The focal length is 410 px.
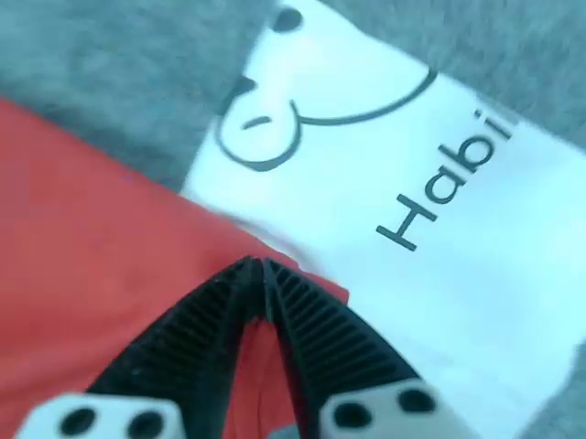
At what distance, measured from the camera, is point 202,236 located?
14.0 cm

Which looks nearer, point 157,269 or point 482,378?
point 157,269

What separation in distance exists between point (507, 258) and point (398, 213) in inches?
1.98

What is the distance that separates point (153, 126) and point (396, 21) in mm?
99

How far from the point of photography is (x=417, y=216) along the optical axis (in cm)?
15.6

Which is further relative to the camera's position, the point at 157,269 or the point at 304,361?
the point at 157,269

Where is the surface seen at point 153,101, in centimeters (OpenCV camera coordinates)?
(-4.6, -3.9, 14.4)

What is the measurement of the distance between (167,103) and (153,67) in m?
0.013

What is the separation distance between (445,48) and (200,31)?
0.094 meters

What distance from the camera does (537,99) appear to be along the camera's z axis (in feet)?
0.584

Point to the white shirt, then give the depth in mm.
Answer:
(439, 183), 155 mm

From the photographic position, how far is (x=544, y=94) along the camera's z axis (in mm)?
179

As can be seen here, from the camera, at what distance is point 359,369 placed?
8.8 centimetres

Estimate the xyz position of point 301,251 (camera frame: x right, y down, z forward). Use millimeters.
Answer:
(5, 13, 152)

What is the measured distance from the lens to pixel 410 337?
0.164 metres

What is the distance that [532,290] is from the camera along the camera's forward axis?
170 mm

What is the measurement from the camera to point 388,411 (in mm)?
75
